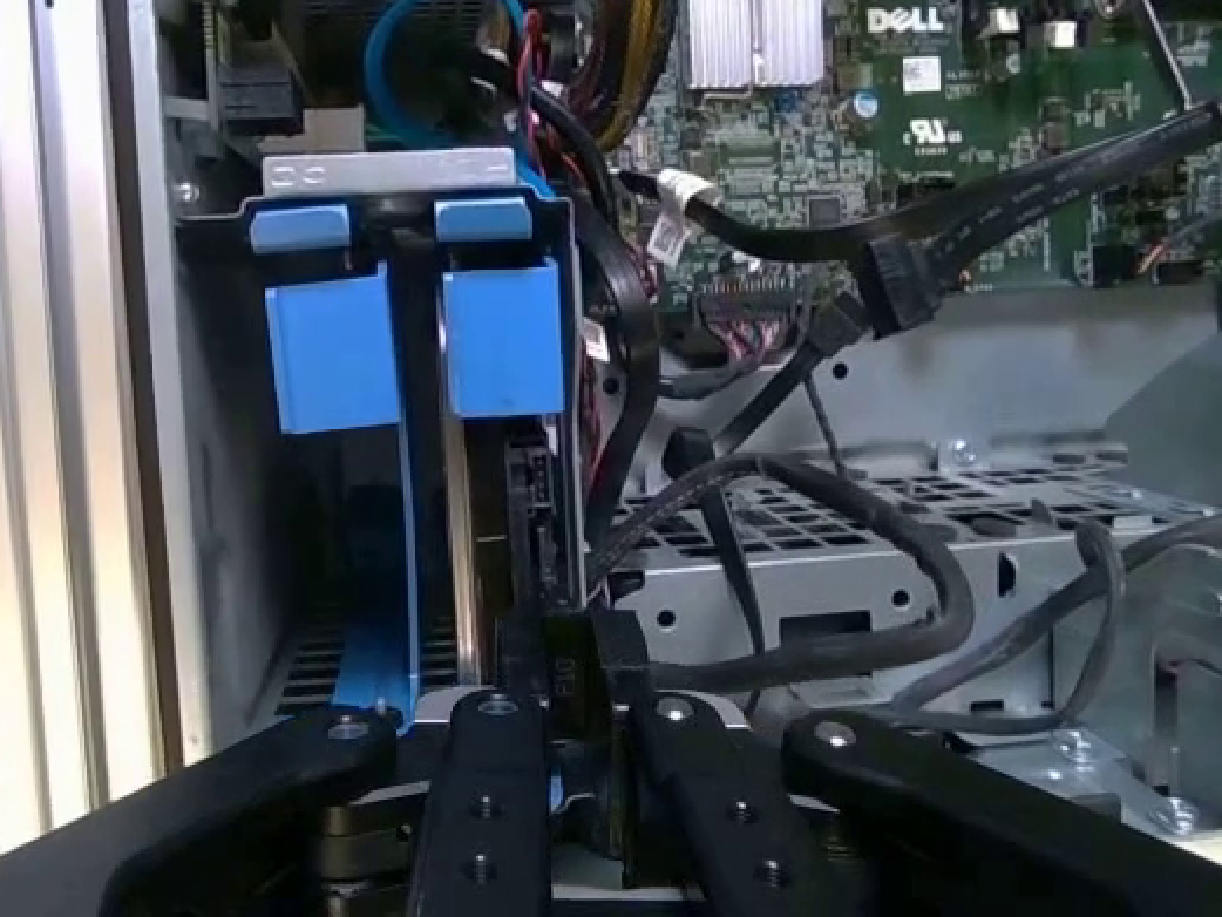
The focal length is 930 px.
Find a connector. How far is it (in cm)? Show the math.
Pixel: (894, 273)
Endpoints: (883, 237), (911, 329)
Apparent size = sqrt((911 - 883)**2 + (329 - 237)**2) = 96 px
Actual size ~ 1.4 cm
Depth = focal length * actual size / apparent size = 930 * 1.4 / 96 = 13.6 cm
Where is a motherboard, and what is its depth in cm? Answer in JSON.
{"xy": [925, 102], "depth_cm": 30.6}
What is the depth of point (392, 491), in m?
0.312
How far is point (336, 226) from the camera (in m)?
0.158
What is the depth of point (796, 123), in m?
0.303
